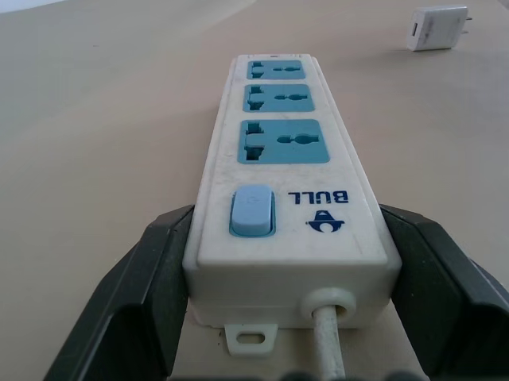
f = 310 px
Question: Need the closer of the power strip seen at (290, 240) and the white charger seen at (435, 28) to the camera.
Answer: The power strip is closer to the camera.

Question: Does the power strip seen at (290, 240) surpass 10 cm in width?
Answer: no

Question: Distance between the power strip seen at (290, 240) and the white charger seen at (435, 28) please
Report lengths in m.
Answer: About 0.318 m.

